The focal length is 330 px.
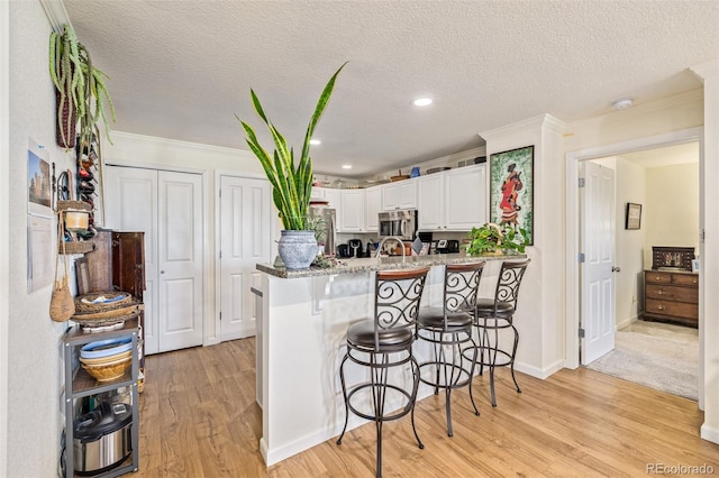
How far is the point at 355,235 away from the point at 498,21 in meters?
4.36

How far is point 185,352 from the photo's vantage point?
3.69m

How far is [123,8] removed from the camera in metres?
1.55

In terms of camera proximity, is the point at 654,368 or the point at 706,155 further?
the point at 654,368

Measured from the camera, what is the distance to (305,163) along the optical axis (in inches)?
73.1

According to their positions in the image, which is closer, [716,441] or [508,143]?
[716,441]

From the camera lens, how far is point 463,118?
298 cm

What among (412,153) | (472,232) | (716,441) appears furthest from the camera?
(412,153)

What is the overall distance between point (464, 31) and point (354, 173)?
3894 mm

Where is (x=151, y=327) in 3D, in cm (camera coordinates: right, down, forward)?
(-229, 97, 361)

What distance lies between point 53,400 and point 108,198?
2495 millimetres

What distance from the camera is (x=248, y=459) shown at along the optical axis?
1906 mm

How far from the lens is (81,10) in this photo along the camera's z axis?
1.57m

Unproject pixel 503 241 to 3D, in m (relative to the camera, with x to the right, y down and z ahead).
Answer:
(1.35, 0.03, 3.06)

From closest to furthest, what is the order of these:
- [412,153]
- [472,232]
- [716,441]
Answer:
[716,441], [472,232], [412,153]

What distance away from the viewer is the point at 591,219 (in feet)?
10.9

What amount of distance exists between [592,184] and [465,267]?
7.19 feet

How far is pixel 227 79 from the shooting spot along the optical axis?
2.21 meters

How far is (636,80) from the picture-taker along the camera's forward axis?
2240 millimetres

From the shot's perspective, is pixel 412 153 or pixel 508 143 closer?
pixel 508 143

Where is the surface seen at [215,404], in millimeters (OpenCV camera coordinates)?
(-1113, 1277, 2529)

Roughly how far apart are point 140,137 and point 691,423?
5.31m

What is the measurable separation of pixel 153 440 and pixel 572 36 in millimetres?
3424
